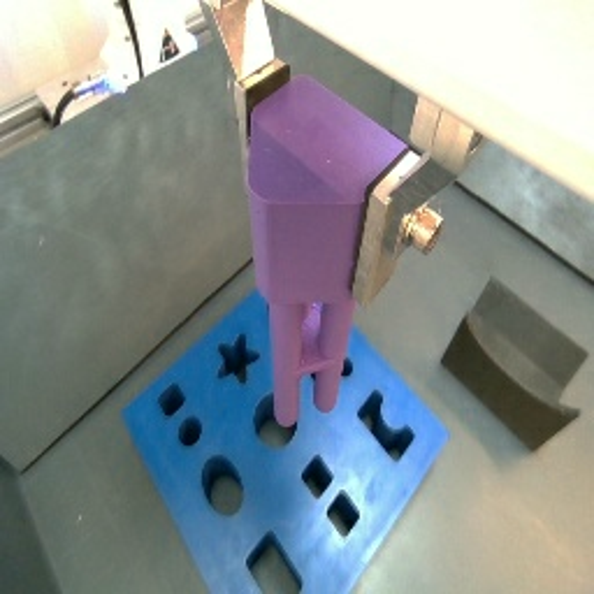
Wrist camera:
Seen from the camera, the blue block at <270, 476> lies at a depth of 33cm.
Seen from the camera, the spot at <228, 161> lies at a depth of 45cm.
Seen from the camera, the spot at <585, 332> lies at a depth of 46cm.
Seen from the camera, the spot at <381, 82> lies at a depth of 61cm.
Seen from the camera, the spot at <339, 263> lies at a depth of 15cm.
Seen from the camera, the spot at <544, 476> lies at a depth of 38cm.
